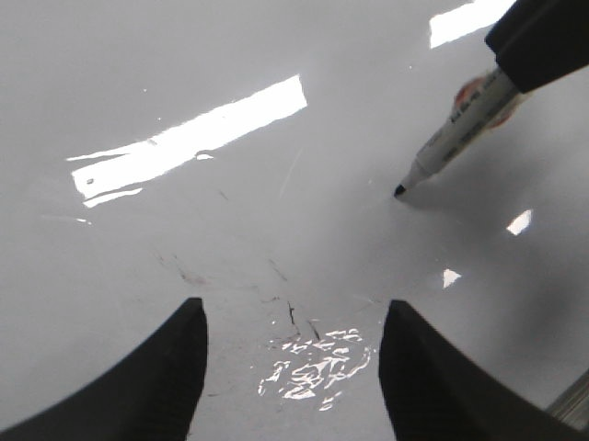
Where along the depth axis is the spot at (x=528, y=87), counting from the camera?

193 millimeters

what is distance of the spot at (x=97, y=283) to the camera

204 millimeters

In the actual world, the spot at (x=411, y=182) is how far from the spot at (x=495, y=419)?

200 millimeters

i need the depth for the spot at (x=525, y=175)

289 millimeters

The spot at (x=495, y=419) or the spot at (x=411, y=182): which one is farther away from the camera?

the spot at (x=411, y=182)

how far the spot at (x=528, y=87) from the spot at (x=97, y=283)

205 millimeters

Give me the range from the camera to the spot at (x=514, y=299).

257 millimeters

